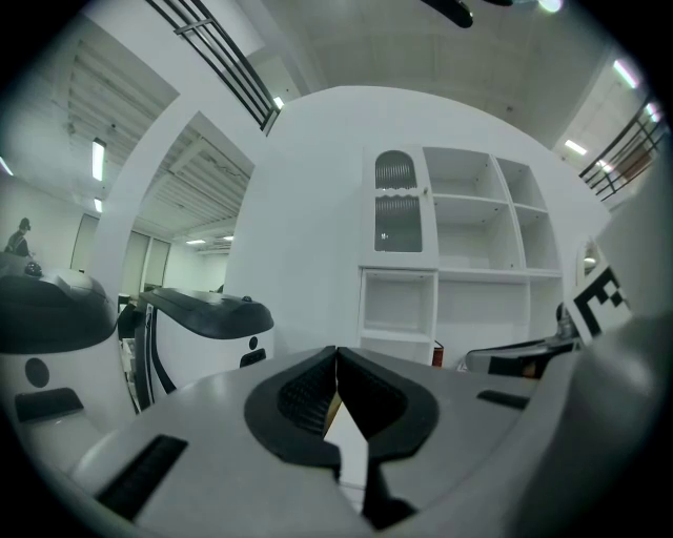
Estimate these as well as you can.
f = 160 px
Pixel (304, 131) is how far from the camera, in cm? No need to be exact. About 131 cm
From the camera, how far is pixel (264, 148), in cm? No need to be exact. About 146 cm
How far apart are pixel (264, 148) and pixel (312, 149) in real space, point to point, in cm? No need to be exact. About 74 cm
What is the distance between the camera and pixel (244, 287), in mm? About 1123 mm
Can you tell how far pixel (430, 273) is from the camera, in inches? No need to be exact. About 21 in
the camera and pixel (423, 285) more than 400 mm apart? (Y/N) Y
